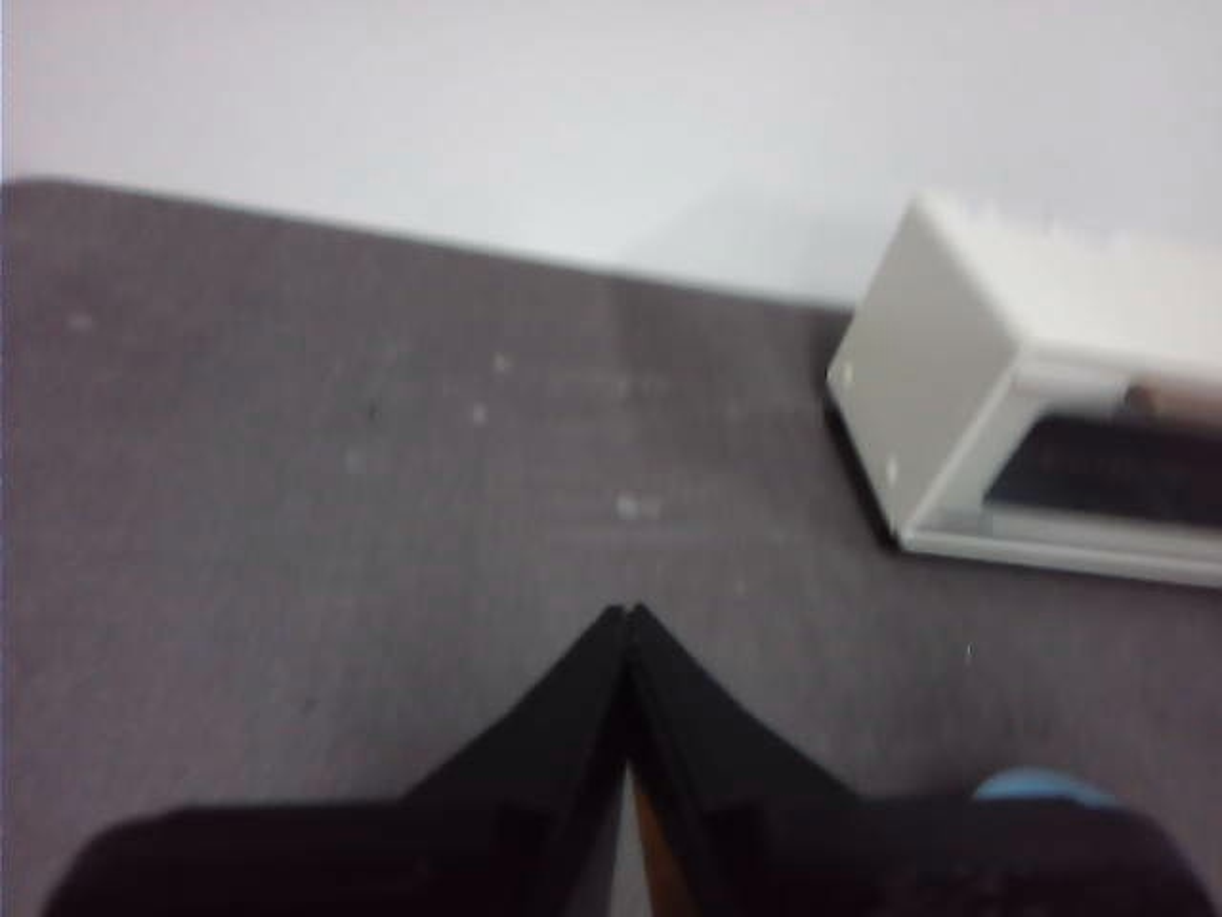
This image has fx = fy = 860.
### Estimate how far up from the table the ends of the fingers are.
about 30.7 cm

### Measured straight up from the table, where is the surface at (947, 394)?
about 12.7 cm

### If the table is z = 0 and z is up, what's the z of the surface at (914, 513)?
about 5.0 cm

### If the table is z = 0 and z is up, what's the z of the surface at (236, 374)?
about 0.0 cm

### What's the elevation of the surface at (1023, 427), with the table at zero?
about 13.8 cm

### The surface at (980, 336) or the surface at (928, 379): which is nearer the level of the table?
the surface at (928, 379)

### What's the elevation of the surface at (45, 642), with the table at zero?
about 0.0 cm

